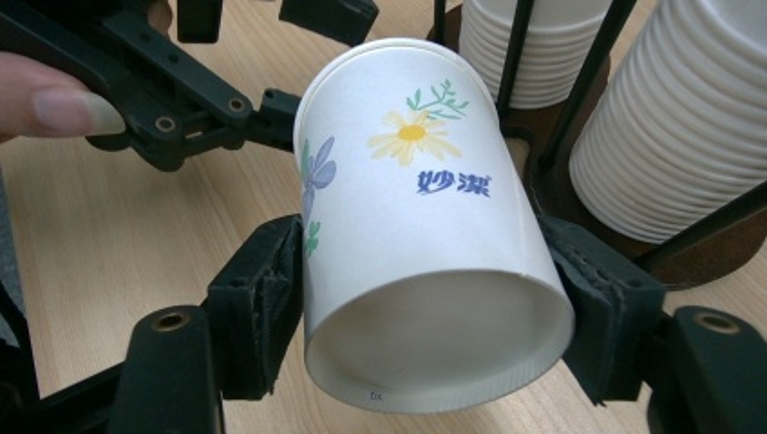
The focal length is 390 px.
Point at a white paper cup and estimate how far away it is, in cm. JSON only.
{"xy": [438, 311], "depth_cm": 7.8}
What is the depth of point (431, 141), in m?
0.08
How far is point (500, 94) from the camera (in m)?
0.20
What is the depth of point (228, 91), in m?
0.12
